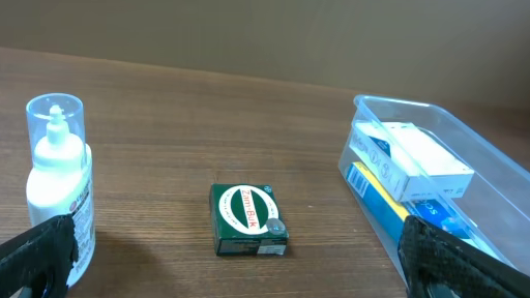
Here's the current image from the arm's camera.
<question>If one arm comes in from the left edge of the photo and another from the right, which arm is nearer to the bottle at <58, 188>, right or left?
(A) left
(B) right</question>
<answer>A</answer>
<question>If the image were rotated a full 360 degrees, which side would the container at <513, 212> be on, left or right?
(A) left
(B) right</question>
<answer>B</answer>
<question>Splitting the image down the middle, would the left piece hold less or more of the container at <513, 212> than the right piece?
(A) more
(B) less</question>
<answer>B</answer>
<question>If the image were rotated by two quarter turns, would the bottle at <58, 188> sit on the left or right?
(A) right
(B) left</question>
<answer>A</answer>
